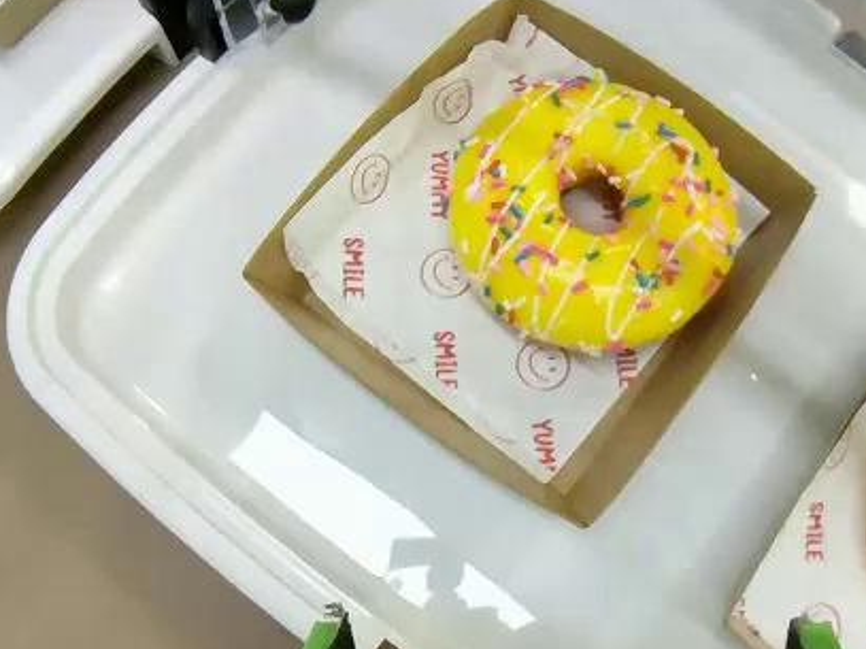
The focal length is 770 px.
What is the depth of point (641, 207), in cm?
23.5
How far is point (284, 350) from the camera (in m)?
0.247
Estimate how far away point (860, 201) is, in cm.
28.1
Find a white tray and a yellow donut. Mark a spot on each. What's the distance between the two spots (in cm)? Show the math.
White tray: pixel (590, 637), depth: about 24.2 cm
Yellow donut: pixel (571, 286), depth: about 22.6 cm
Gap across the image: about 11.0 cm
Depth gap = 24.2 - 22.6 = 1.6 cm
Total distance = sqrt(gap across the image^2 + depth gap^2) = sqrt(11.0^2 + 1.6^2) = 11.1 cm
